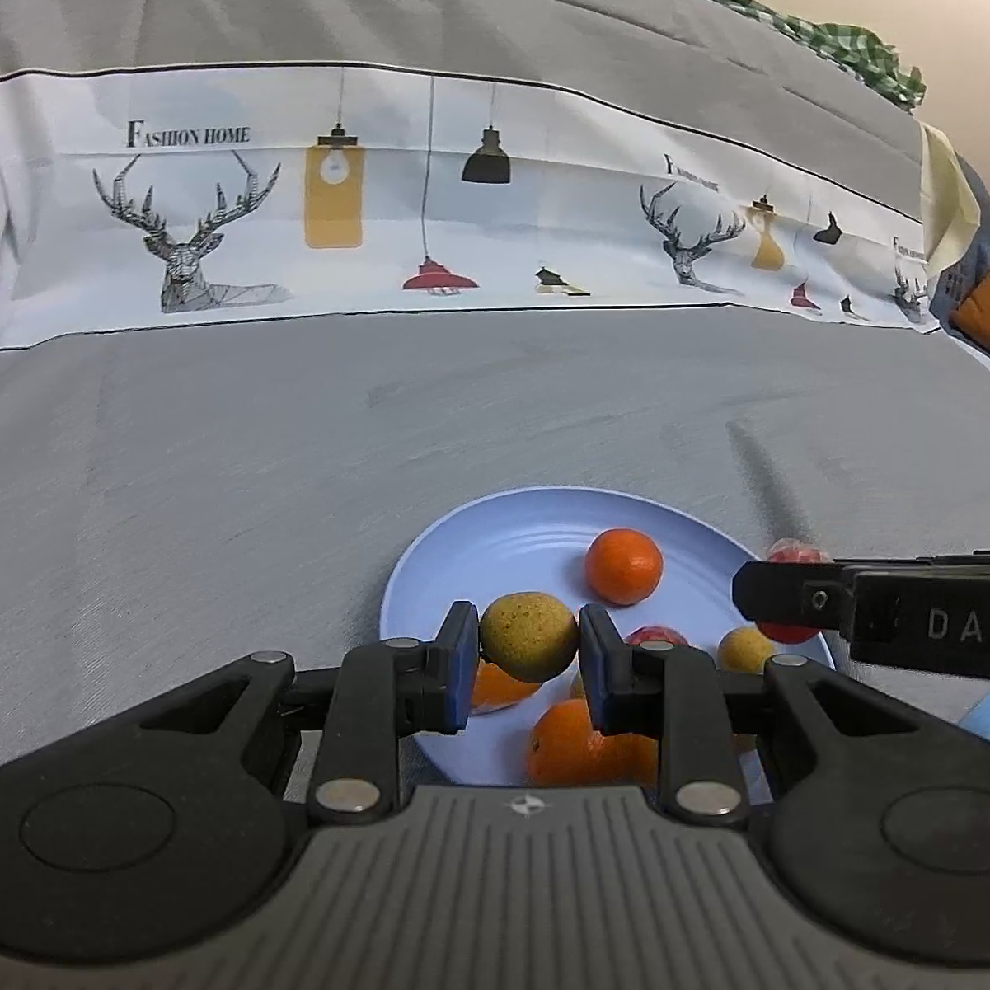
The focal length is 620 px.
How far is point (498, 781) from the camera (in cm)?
19.8
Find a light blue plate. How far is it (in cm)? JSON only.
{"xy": [529, 537], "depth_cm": 30.6}
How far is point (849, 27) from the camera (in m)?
0.857
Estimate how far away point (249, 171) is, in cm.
50.9
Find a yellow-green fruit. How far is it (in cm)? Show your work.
Position in the image: (529, 631)
Edges: (529, 592), (529, 682)
Size in the image = 682 − 592 = 90 px
Real size ≈ 2.2 cm
Depth = focal length × real size / size in the image = 620 × 2.2 / 90 = 15.2 cm
